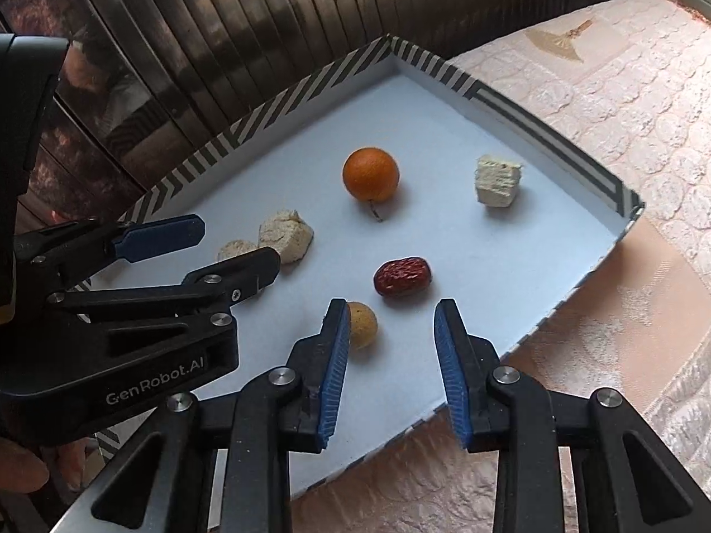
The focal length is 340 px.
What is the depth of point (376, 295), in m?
0.18
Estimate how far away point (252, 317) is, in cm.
18.7
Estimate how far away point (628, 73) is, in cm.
23.2
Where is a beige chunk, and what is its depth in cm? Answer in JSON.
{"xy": [282, 231], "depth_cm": 19.1}
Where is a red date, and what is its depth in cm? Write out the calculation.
Position in the image: (404, 276)
Opposite edges: (373, 283), (430, 271)
Apparent size = √((430 − 373)² + (283 − 271)²) = 58 px
Physical size ≈ 2.8 cm
Depth = focal length × physical size / apparent size = 340 × 2.8 / 58 = 16.4 cm
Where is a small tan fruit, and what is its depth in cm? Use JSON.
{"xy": [363, 321], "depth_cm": 15.3}
